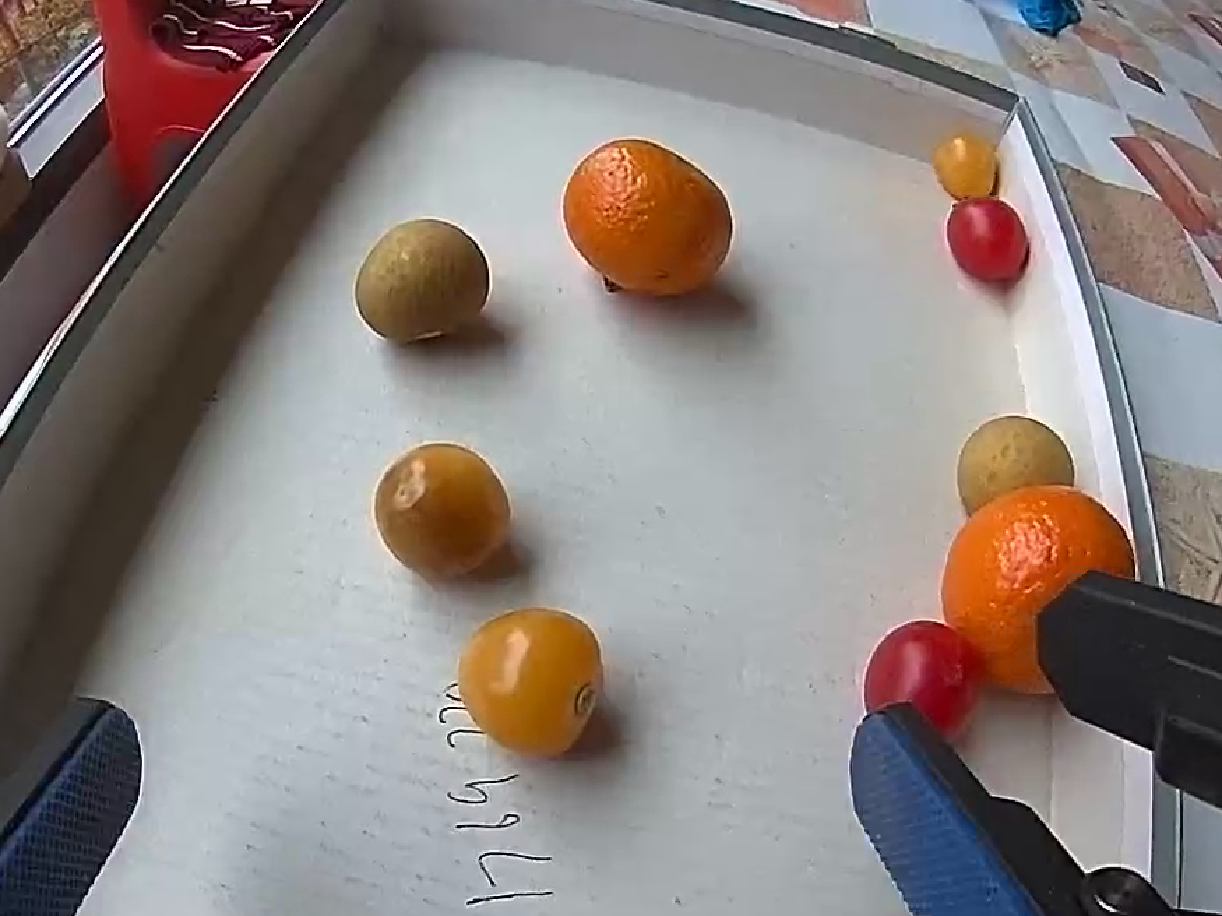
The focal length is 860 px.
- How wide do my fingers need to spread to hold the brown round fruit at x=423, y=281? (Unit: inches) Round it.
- 1 inch.
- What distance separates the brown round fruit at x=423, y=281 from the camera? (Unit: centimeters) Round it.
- 17 centimeters.
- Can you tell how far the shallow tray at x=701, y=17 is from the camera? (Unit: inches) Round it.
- 9 inches.
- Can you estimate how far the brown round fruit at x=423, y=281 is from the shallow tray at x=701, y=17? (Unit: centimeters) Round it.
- 14 centimeters.
